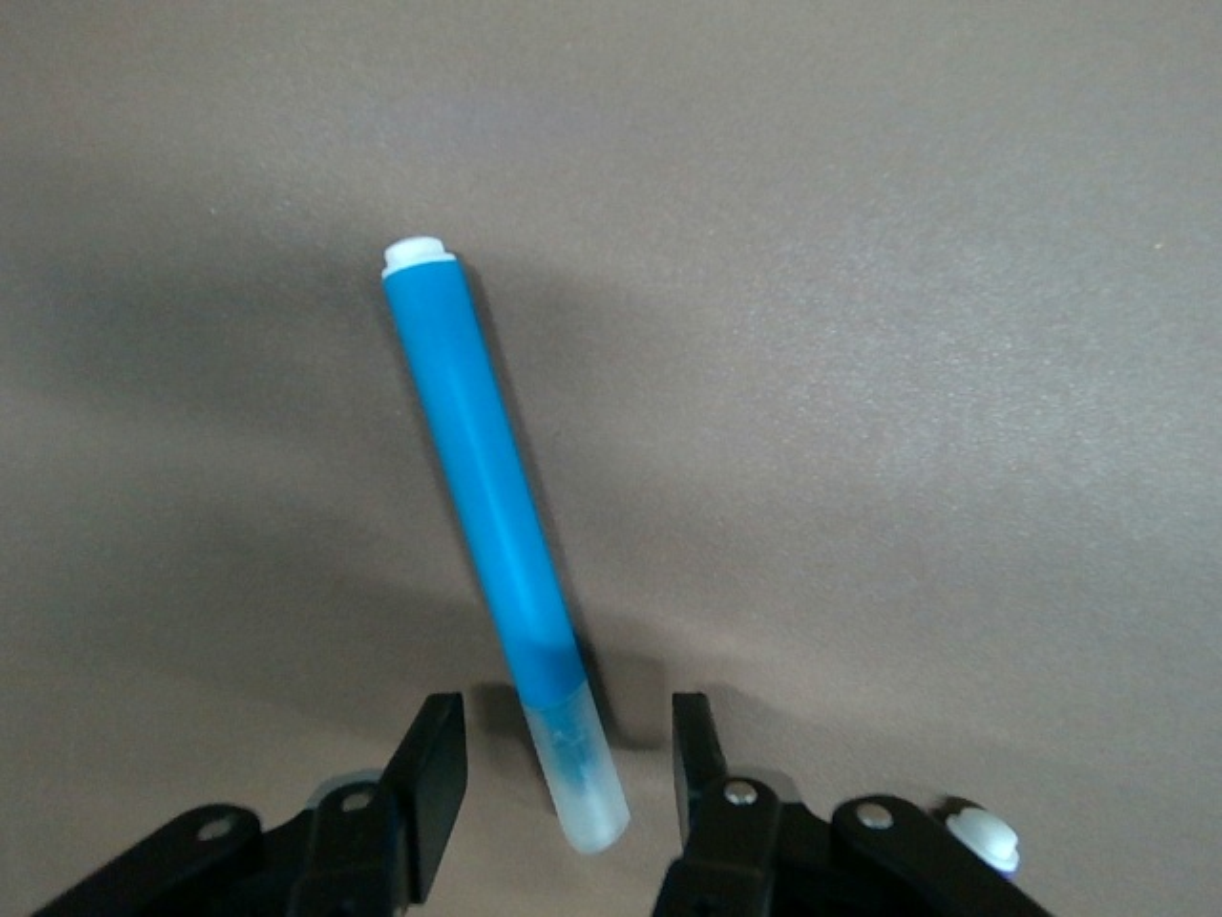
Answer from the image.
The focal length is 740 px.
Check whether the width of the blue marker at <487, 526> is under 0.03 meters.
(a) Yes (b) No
a
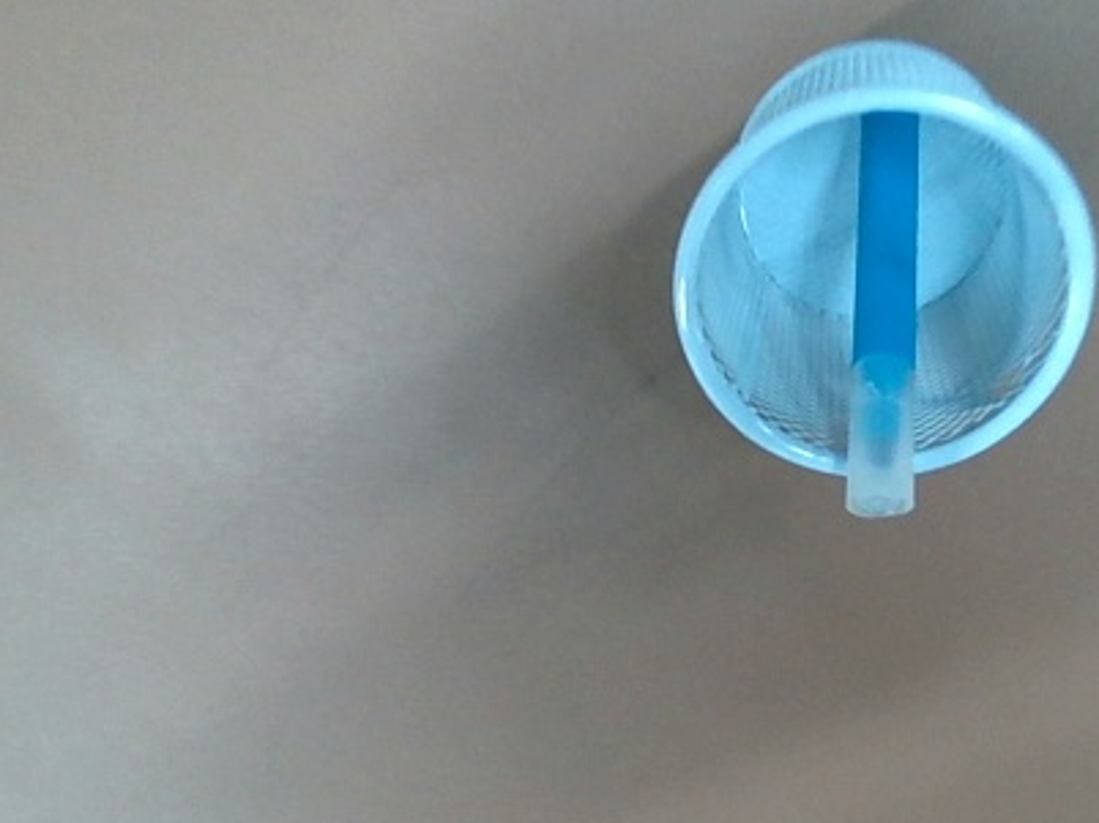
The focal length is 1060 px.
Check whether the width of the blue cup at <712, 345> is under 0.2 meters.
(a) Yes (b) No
a
